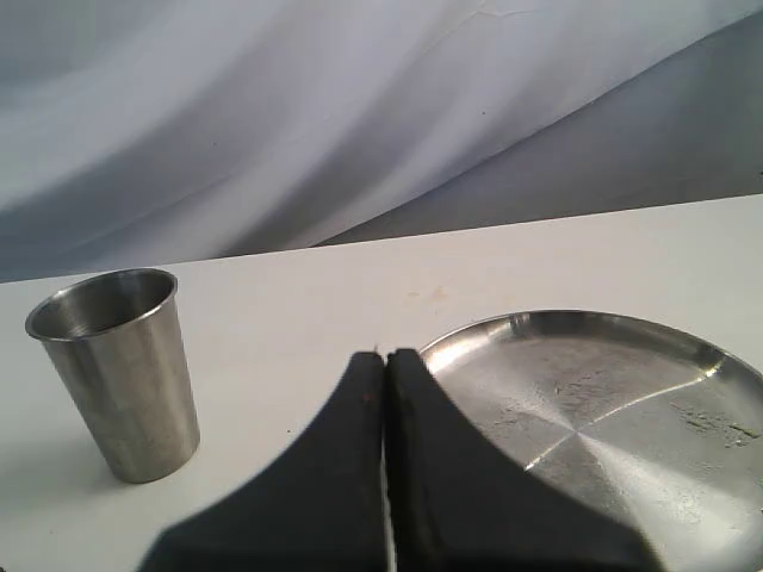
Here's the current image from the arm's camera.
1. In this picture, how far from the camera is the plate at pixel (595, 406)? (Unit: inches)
Approximately 15.1 inches.
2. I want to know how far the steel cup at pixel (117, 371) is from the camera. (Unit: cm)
Somewhere near 32.6 centimetres.
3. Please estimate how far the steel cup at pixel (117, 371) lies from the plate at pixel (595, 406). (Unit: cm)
That's roughly 29.2 centimetres.
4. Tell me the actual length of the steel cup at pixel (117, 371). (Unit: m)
About 0.135 metres.
